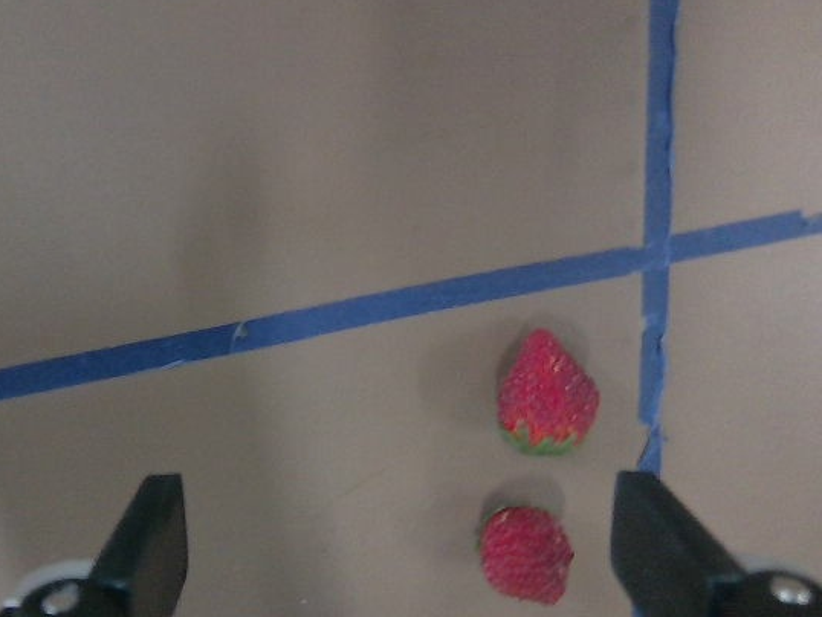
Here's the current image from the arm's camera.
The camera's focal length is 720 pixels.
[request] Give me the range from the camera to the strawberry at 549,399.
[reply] 218 millimetres
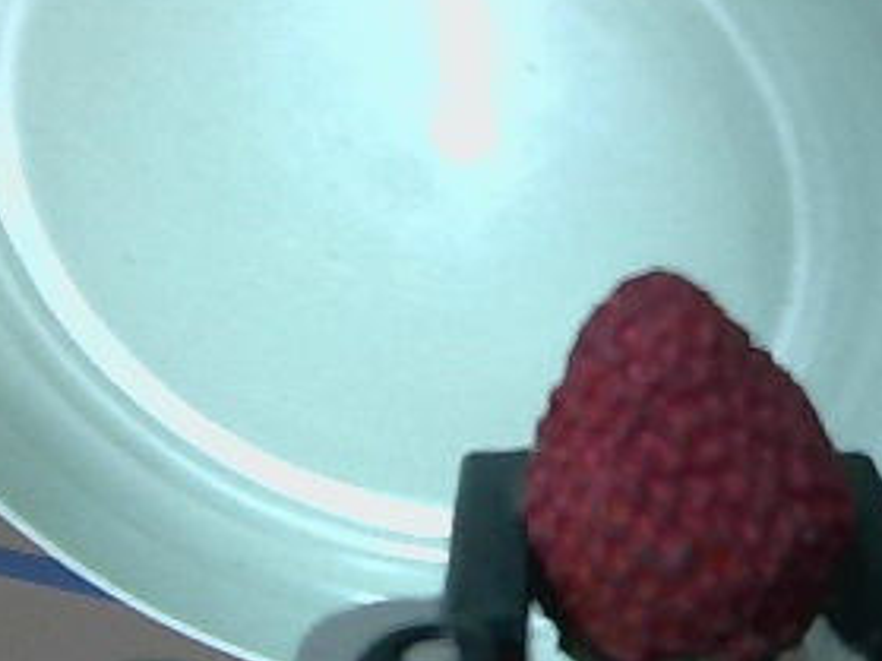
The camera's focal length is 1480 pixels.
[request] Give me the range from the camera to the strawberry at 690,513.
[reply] 129 millimetres
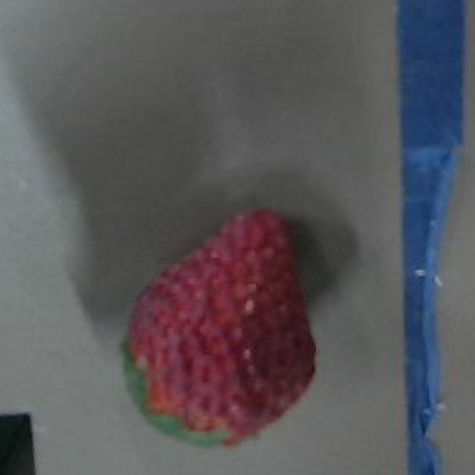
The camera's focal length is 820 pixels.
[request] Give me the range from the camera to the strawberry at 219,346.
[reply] 126 millimetres
